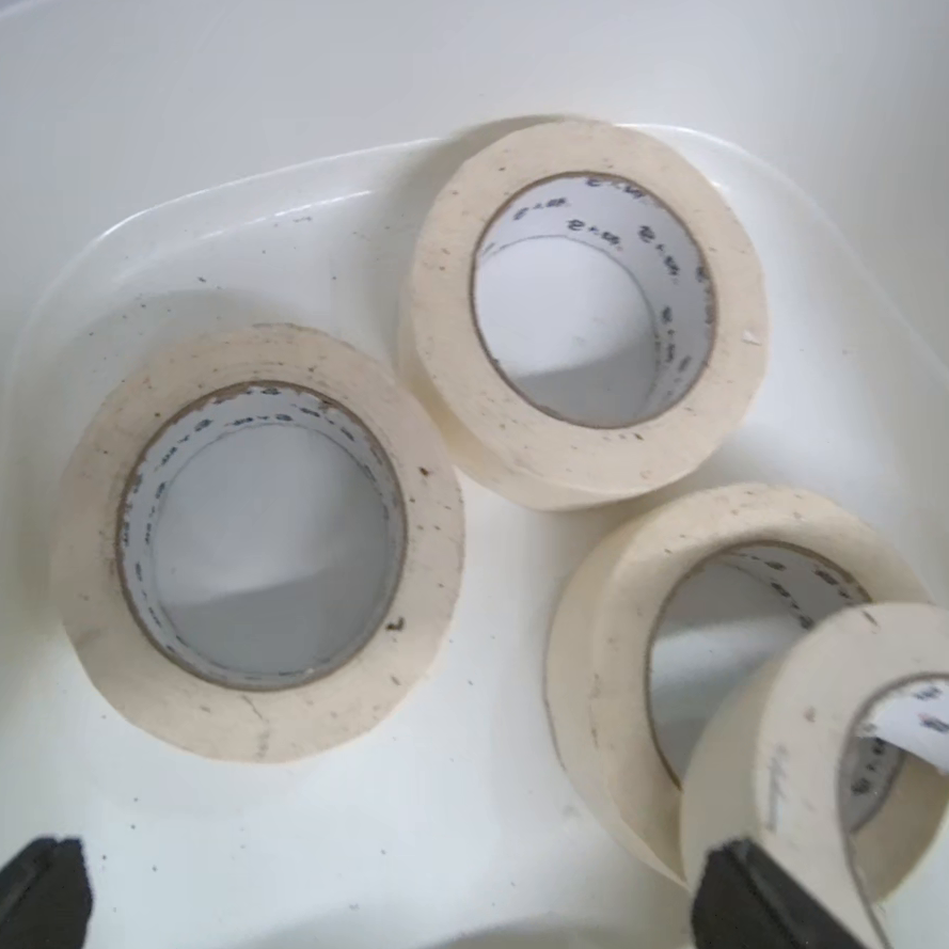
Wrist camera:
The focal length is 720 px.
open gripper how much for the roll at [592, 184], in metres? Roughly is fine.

My estimate is 0.12 metres.

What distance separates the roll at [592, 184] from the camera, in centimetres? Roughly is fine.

The roll at [592, 184] sits about 23 centimetres away.

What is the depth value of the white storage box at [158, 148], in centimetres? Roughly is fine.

22 centimetres from the camera.

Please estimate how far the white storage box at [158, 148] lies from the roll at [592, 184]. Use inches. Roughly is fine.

Straight line: 5 inches.

